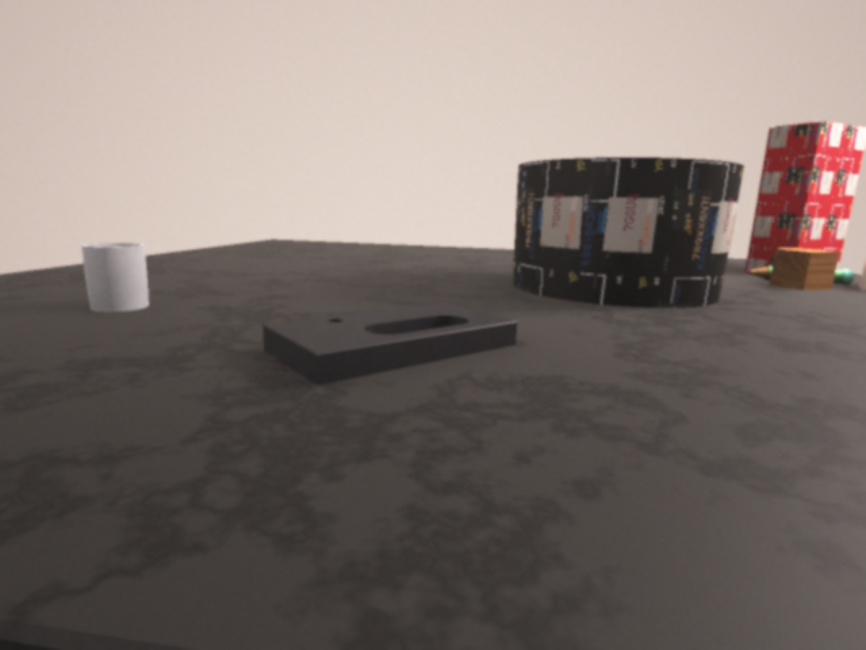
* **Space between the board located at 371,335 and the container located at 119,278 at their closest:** 14 centimeters
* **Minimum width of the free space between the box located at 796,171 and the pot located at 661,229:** 20 centimeters
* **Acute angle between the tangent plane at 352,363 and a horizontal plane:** 90°
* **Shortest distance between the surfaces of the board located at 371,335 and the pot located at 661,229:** 14 centimeters
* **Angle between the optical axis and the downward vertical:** 77°
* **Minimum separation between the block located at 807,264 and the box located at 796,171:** 6 centimeters
